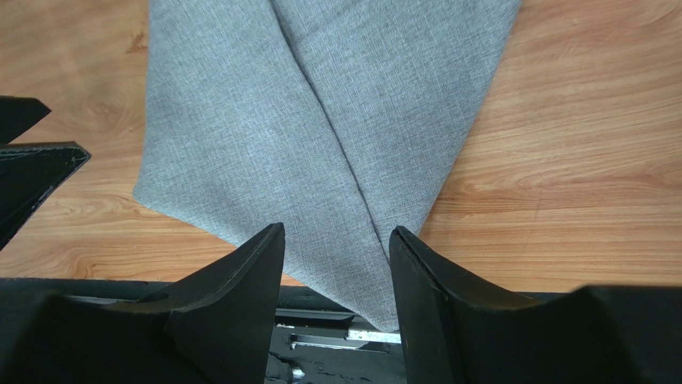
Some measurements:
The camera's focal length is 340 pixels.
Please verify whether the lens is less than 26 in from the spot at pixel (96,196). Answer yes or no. yes
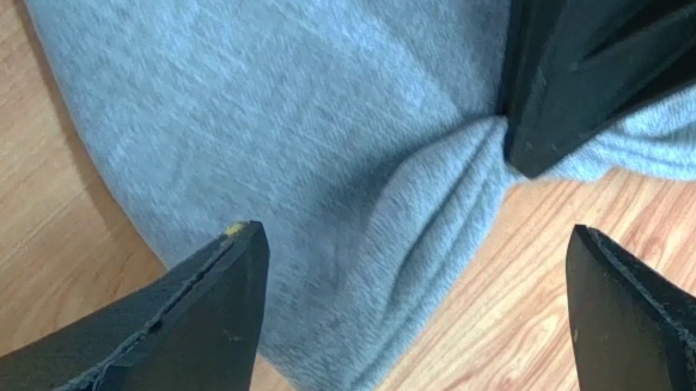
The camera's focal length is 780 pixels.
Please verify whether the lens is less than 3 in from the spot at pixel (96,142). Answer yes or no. no
